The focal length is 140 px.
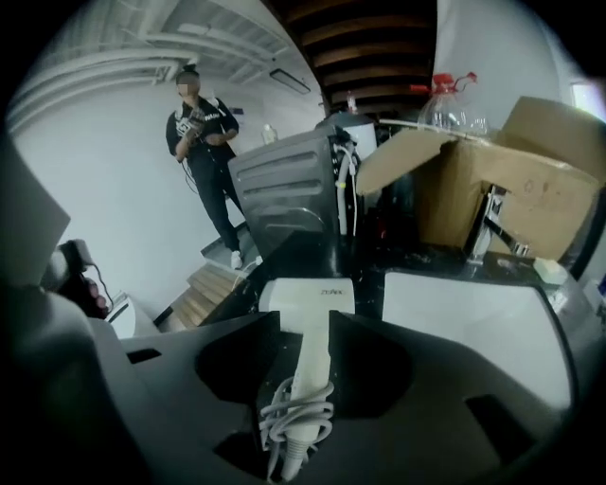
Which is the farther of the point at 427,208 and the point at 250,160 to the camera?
the point at 250,160

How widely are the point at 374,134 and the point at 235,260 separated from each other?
5.448 ft

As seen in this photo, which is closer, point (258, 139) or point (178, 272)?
point (178, 272)

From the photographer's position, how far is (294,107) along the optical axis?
2678 mm

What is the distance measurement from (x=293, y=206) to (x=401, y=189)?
41.14 inches

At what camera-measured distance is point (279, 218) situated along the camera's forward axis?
64.2cm

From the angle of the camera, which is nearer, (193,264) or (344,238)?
(344,238)

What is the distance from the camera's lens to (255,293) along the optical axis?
26.6cm

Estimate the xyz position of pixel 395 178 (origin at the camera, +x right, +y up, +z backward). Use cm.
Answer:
(17.7, 12.1, -23.9)

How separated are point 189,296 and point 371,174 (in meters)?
1.768

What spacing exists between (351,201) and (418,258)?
0.316m

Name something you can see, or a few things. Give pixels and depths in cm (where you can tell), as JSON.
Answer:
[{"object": "white basin", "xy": [464, 321]}, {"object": "white hair dryer", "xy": [309, 301]}, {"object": "ribbed metal appliance", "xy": [289, 185], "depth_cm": 53.0}, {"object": "black sink counter", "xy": [380, 260], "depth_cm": 28.9}, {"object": "faucet", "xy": [492, 223]}, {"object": "person", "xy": [204, 141]}]

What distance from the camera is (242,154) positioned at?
1.792ft

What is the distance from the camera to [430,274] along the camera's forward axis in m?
0.225

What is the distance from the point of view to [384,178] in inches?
10.63

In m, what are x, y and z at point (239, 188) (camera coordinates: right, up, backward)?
(-0.326, 0.257, -0.656)

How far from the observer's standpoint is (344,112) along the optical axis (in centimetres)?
87.0

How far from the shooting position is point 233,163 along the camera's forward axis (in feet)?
1.940
